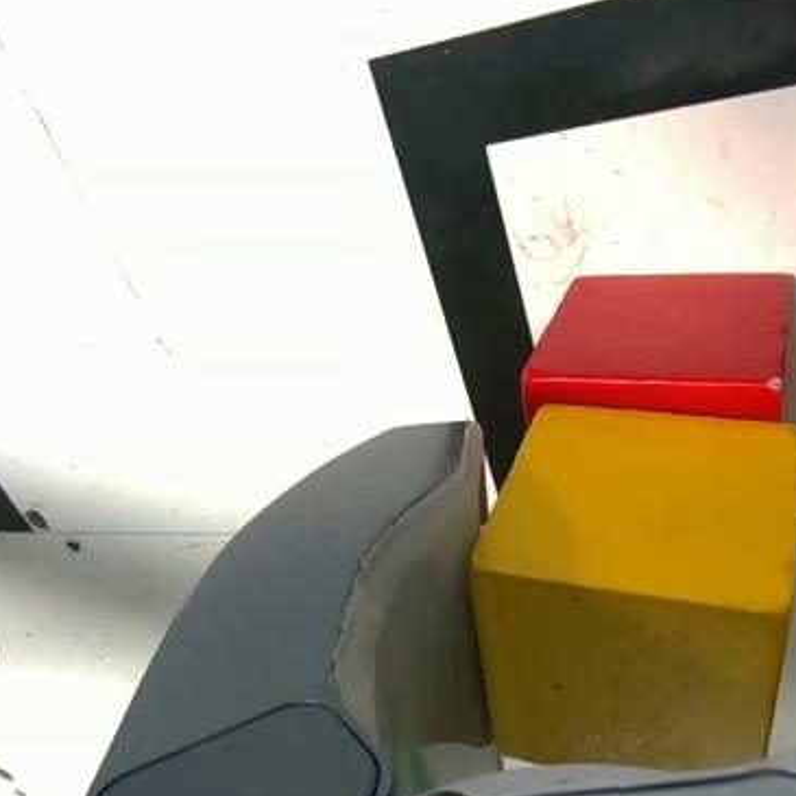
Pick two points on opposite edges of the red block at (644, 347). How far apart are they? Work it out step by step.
True size ≈ 4.0 cm
Edge pixels: (534, 350), (787, 345)
Apparent size = √((787 − 534)² + (350 − 345)²) = 253 px
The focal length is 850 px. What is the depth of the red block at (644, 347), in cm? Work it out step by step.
Distance from the camera = focal length × true size ÷ apparent size = 850 × 4.0 ÷ 253 = 13.4 cm
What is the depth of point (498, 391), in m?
0.189
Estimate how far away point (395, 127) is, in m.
0.159
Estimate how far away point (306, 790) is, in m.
0.068
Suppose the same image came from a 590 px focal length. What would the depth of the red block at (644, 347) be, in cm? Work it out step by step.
Distance from the camera = focal length × true size ÷ apparent size = 590 × 4.0 ÷ 253 = 9.3 cm
